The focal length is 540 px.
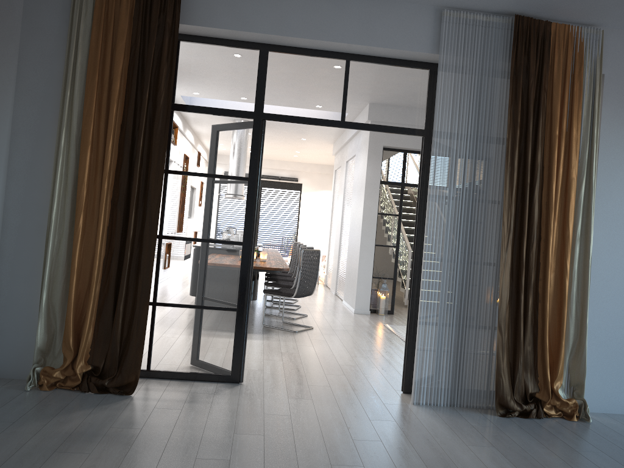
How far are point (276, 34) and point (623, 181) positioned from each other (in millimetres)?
2986

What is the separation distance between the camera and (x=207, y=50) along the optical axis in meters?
4.27

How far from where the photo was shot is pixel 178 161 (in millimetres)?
4240

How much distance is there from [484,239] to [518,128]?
876mm

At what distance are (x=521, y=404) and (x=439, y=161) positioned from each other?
191 centimetres

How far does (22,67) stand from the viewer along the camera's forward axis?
12.9 feet

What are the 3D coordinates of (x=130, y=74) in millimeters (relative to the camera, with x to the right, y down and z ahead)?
(-1317, -1055, 3926)

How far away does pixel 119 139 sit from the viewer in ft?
12.9

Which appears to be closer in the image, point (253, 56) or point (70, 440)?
point (70, 440)

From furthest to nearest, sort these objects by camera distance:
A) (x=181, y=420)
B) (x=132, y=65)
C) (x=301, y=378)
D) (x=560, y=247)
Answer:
(x=301, y=378), (x=560, y=247), (x=132, y=65), (x=181, y=420)

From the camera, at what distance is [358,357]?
18.1 ft

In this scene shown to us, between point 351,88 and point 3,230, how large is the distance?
2.83m

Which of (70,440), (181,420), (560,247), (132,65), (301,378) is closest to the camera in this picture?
(70,440)

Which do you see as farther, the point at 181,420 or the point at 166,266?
the point at 166,266

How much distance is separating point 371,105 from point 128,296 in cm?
238

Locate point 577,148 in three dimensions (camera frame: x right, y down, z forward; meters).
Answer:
(2.07, -0.55, 4.21)

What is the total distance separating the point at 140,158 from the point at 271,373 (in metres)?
2.11

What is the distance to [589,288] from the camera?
13.8 ft

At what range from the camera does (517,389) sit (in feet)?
13.2

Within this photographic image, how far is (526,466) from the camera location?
311cm

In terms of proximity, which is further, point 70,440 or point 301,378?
point 301,378

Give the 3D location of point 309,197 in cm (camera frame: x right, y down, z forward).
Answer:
(-9, -71, 1692)

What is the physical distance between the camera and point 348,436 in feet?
11.0
